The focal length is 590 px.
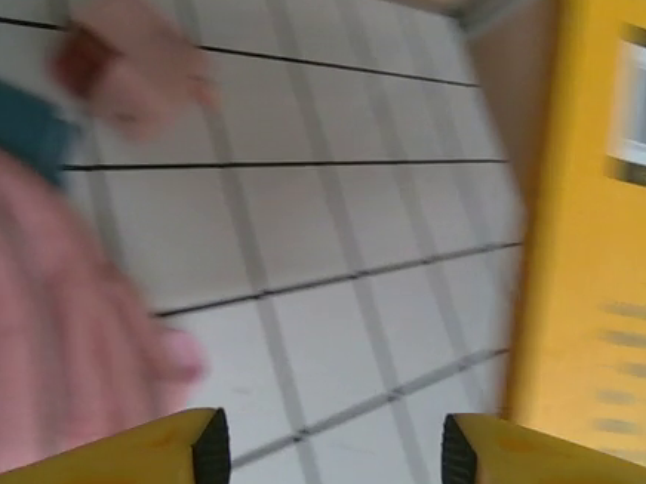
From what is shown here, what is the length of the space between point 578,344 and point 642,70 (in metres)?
0.07

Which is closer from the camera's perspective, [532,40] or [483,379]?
[483,379]

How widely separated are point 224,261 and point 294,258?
0.203 ft

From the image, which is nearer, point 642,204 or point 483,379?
point 642,204

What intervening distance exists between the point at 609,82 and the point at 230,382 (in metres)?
0.30

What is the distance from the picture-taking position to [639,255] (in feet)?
0.47

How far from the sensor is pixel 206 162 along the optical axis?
1.392ft

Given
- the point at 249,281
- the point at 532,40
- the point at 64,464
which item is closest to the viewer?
the point at 64,464

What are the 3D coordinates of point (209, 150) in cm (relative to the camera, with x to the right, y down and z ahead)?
(-8.3, -6.7, 43.0)

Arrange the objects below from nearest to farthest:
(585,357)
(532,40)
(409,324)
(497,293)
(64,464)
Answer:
(64,464)
(585,357)
(409,324)
(497,293)
(532,40)

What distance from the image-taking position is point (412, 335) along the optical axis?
507 millimetres

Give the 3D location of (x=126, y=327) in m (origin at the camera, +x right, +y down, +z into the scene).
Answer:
(-0.092, 0.040, 0.275)

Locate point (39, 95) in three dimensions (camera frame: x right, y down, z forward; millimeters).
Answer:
(-175, -90, 358)

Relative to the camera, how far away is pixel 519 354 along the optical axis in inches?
5.48

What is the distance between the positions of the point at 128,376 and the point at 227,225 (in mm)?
170

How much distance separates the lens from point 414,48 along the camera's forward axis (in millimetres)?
659

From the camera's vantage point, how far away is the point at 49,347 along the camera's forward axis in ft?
0.81

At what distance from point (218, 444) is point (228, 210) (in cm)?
33.8

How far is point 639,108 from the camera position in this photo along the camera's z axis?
0.14 meters

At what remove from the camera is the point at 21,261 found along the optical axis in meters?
0.25

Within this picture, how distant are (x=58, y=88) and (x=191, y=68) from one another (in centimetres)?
8.5

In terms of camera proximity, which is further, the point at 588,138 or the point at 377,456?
the point at 377,456

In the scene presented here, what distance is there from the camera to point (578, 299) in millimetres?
140
